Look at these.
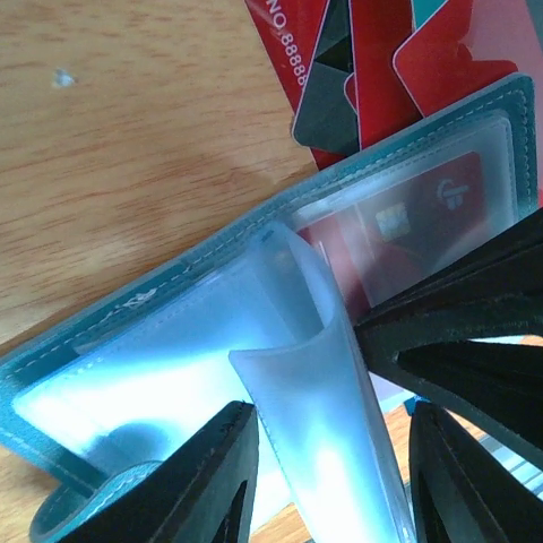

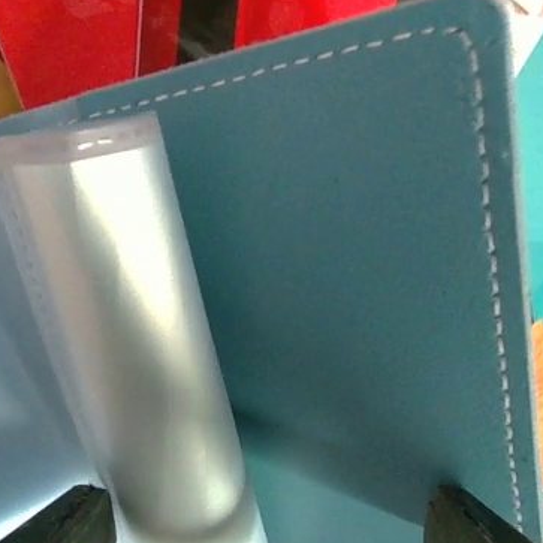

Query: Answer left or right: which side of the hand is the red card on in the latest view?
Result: Left
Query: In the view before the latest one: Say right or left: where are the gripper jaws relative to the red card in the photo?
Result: Left
